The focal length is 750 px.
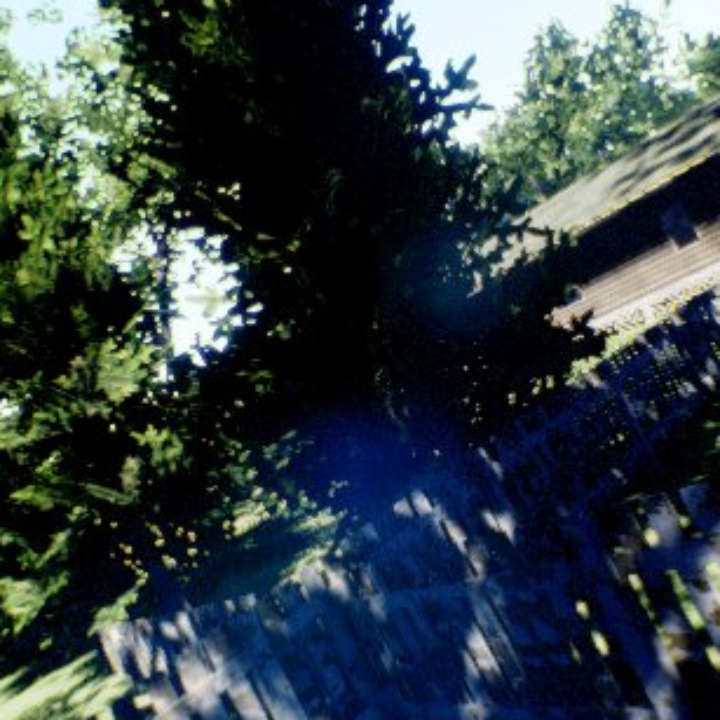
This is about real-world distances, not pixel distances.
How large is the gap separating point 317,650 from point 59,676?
1362 cm

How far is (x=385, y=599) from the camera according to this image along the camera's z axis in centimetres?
487

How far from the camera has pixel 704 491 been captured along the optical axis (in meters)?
2.93

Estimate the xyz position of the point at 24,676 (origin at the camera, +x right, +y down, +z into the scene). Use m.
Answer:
(-8.19, 7.82, 19.08)

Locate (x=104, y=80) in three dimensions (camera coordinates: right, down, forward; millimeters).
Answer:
(-3030, -3339, 9253)

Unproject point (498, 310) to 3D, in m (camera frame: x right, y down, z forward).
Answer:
(1.58, -0.55, 8.39)

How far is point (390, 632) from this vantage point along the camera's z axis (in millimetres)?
5018

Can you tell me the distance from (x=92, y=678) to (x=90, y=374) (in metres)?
5.73

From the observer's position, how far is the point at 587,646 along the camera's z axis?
12.1ft

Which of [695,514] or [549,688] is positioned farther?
[549,688]

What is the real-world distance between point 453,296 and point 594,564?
5.17 m

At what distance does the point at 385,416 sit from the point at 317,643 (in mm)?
3506

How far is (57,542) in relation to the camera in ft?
39.8

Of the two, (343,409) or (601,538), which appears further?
(343,409)

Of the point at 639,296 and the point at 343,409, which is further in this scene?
the point at 639,296

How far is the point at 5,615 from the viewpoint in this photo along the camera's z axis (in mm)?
12208

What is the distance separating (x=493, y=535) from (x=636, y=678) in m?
0.96

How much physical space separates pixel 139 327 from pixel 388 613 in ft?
35.9

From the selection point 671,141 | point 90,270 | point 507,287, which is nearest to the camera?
point 507,287

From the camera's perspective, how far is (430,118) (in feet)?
30.3

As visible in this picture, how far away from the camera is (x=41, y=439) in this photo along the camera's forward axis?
1335cm

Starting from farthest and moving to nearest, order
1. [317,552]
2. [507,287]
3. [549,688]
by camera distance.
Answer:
[317,552], [507,287], [549,688]

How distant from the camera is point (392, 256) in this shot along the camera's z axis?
850cm
